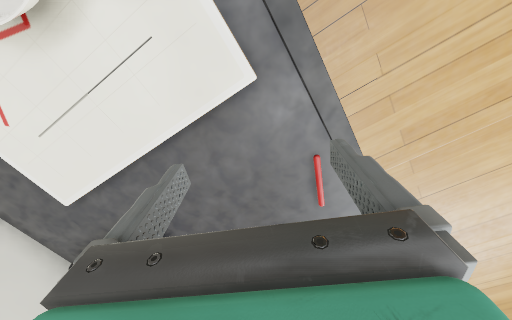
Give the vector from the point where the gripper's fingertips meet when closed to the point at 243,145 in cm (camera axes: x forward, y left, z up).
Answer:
(23.4, 2.4, 3.1)

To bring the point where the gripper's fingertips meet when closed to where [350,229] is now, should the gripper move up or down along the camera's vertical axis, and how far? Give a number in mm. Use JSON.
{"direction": "down", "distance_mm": 18}

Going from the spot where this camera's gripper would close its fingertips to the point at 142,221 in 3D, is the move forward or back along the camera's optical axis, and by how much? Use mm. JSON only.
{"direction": "back", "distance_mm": 51}

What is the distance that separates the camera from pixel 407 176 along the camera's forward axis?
1.457m

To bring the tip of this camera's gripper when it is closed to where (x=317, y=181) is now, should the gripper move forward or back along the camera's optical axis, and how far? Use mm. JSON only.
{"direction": "forward", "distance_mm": 256}

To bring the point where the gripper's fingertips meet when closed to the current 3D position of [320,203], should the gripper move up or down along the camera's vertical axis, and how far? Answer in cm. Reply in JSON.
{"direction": "down", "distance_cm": 9.3}

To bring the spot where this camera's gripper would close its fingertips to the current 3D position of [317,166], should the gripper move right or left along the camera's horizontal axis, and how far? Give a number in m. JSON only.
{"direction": "right", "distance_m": 0.121}

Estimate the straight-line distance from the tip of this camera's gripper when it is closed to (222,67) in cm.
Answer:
22.3

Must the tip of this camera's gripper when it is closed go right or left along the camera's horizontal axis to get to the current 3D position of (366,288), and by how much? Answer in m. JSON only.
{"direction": "right", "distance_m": 0.025}

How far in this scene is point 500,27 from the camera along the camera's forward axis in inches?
40.56

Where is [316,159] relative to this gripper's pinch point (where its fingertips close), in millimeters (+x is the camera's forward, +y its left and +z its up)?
(231, -117, 4)

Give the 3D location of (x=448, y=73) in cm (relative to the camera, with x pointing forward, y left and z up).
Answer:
(113.6, -110.3, 49.6)

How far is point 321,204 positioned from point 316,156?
11.9 centimetres

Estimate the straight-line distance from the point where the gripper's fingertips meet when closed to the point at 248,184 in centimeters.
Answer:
28.1

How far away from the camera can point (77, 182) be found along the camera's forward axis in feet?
1.384

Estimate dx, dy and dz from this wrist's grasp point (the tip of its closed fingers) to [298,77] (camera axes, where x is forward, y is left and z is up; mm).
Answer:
(175, -70, 139)

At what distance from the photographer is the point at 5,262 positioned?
1.546ft

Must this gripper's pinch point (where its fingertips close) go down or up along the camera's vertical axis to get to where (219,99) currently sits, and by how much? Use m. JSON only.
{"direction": "up", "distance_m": 0.105}
